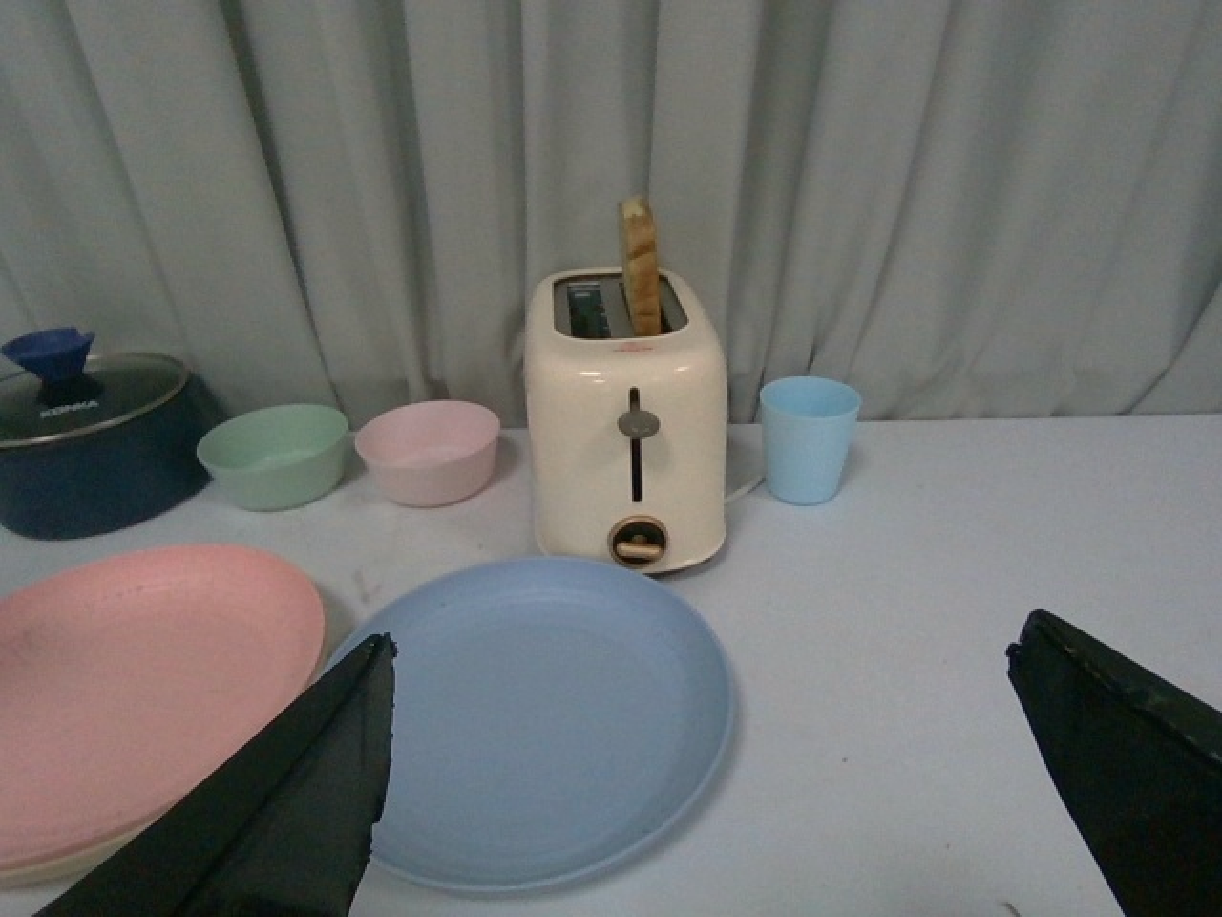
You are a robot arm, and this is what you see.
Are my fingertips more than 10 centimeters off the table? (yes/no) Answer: Yes
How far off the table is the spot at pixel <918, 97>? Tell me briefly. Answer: Its height is 29.6 centimeters.
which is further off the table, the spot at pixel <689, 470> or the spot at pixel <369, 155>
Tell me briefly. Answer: It's the spot at pixel <369, 155>.
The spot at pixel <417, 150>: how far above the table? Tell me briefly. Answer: Its height is 26.8 centimeters.
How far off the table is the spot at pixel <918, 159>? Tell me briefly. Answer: It's 25.0 centimeters up.
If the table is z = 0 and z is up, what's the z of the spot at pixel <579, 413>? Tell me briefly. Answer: It's 13.7 centimeters up.
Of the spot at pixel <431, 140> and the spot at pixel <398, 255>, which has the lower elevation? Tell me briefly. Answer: It's the spot at pixel <398, 255>.
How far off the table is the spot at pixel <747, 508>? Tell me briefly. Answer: It's 0.0 centimeters up.
